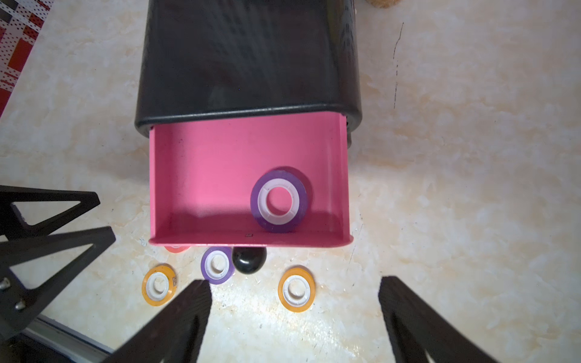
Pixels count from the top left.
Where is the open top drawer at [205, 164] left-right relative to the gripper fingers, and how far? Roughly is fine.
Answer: left 9 centimetres
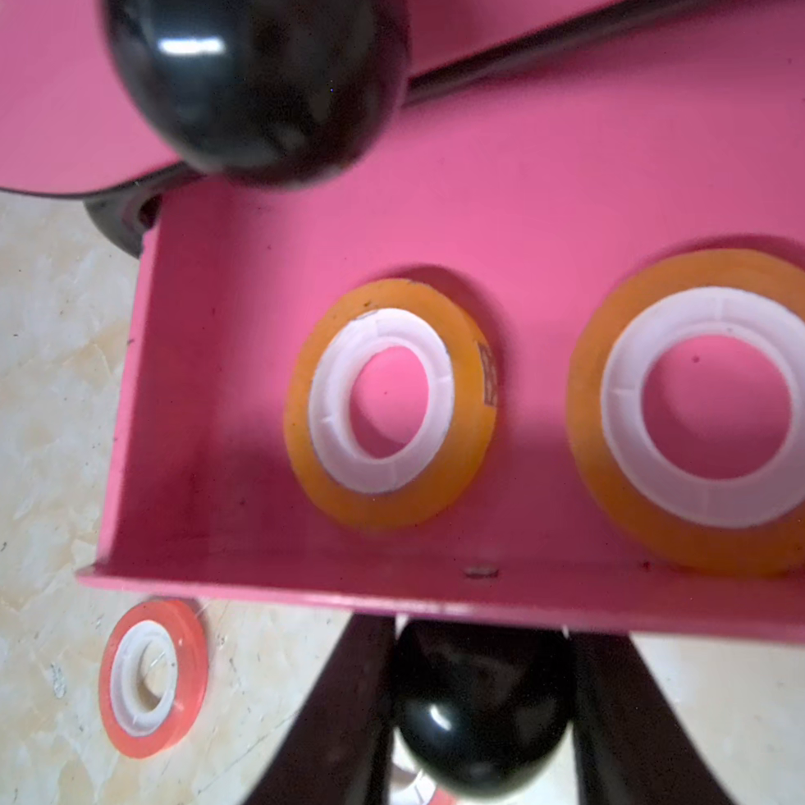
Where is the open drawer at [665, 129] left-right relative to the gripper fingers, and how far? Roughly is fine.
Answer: right 4 centimetres
